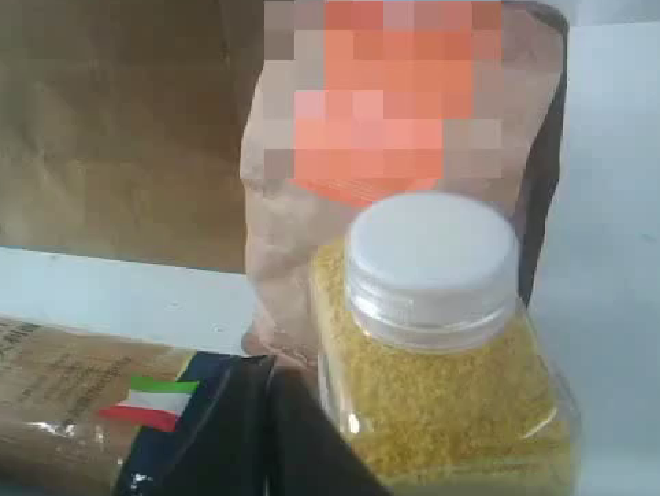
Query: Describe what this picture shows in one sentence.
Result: A clear container of yellow grains with a white lid stands in front of a brown paper bag, with a shiny brown and dark-blue packet to the left and a dark gripper at the bottom edge.
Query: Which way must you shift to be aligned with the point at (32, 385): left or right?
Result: Left.
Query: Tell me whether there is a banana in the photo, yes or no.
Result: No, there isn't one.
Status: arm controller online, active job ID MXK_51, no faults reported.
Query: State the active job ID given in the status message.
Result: The active job ID is MXK_51.
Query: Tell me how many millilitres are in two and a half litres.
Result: There are 2,500 millilitres in two and a half litres.
